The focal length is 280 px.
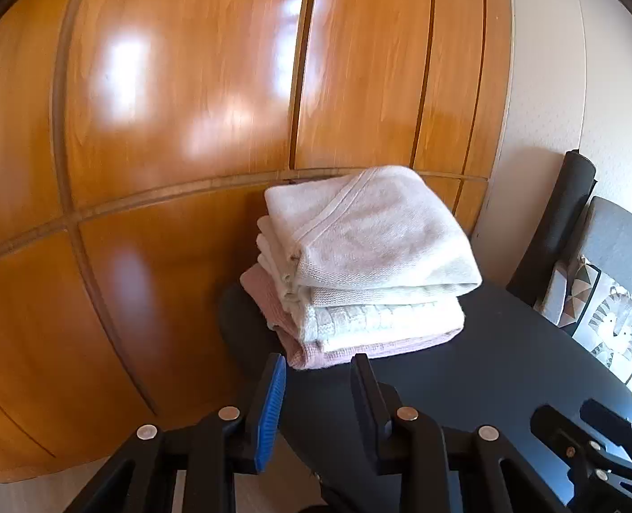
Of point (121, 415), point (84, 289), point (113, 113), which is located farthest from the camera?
point (121, 415)

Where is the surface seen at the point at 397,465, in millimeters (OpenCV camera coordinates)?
(25, 63, 63)

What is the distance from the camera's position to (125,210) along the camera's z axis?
35.1 cm

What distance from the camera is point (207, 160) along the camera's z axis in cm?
40.6

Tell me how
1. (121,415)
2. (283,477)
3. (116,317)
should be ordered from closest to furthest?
(116,317) → (121,415) → (283,477)

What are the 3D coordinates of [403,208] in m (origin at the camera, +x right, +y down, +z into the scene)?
(0.111, -0.063, 0.337)

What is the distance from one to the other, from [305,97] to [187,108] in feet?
0.72

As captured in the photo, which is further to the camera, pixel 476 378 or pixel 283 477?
pixel 283 477

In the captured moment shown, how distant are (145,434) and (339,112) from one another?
0.59 metres

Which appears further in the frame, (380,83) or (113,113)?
(380,83)

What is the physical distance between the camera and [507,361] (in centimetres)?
32.8

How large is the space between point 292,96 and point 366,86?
193mm

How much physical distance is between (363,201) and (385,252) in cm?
9.1

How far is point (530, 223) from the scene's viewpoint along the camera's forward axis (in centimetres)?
104.7

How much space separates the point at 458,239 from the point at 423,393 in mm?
200

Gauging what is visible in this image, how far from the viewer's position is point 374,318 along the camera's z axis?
0.29 m

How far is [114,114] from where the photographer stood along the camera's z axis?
0.904ft

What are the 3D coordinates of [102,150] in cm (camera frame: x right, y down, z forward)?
(-30.6, -16.5, 28.8)

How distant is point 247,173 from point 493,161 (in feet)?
4.18

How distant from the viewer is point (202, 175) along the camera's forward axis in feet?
1.35

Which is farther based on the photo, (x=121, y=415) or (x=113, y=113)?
(x=121, y=415)

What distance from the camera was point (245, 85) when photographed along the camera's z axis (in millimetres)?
380

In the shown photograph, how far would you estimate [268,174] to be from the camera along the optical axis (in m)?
0.49
